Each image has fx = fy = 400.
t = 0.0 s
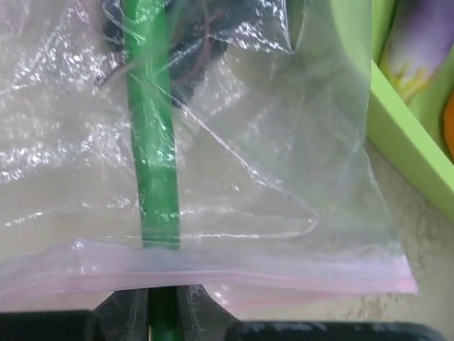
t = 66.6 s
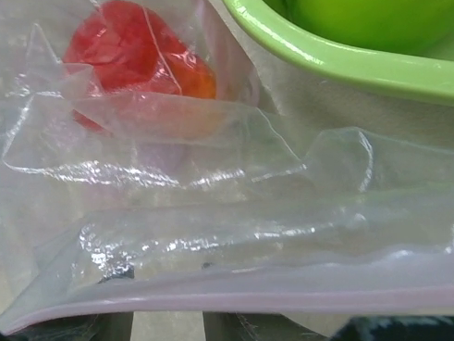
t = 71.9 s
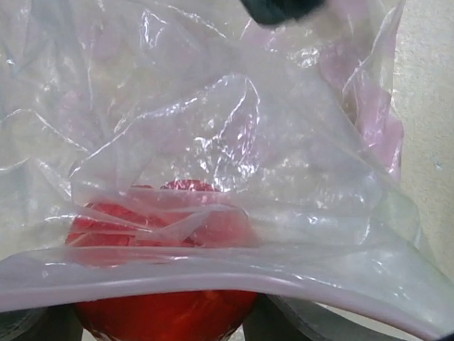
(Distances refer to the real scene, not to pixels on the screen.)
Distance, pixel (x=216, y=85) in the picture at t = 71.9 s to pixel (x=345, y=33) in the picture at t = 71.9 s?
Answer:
6.7 cm
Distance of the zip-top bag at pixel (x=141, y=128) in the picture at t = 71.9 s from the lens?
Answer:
19.4 cm
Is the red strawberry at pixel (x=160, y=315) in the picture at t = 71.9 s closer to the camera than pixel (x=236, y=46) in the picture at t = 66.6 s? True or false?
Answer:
True
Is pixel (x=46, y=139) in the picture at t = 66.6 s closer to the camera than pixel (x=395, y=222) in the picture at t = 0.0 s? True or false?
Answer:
True
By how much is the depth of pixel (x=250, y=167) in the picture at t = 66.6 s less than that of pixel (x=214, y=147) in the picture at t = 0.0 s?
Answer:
3.8 cm
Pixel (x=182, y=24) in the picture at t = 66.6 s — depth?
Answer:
20.2 cm
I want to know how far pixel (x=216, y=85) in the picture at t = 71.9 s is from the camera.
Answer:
19.6 cm
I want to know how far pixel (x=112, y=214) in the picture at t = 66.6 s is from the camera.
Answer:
19.7 cm
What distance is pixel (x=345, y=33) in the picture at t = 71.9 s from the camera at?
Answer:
20.1 cm
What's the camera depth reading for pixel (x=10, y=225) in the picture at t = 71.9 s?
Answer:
18.9 cm
